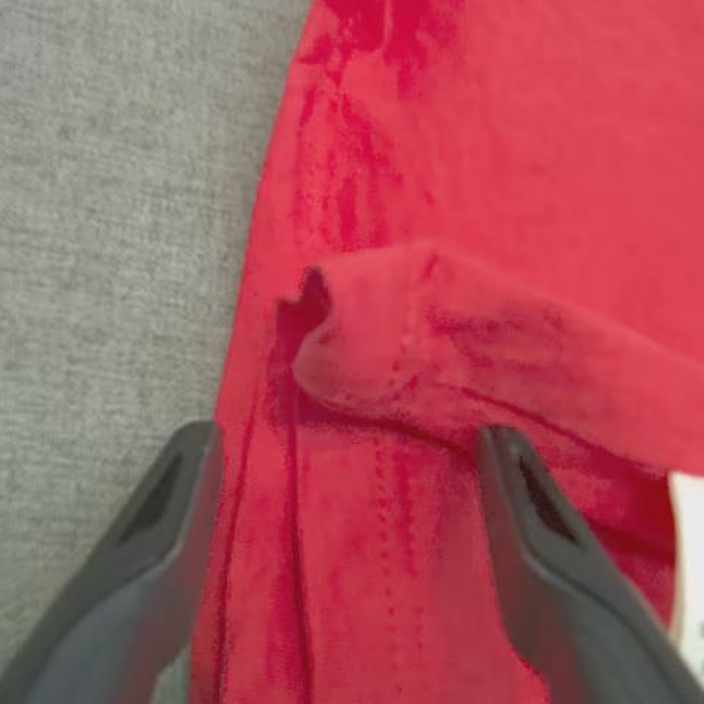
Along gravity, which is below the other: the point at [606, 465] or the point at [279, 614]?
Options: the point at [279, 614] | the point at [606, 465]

the point at [279, 614]

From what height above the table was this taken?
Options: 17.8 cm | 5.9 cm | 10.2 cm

10.2 cm

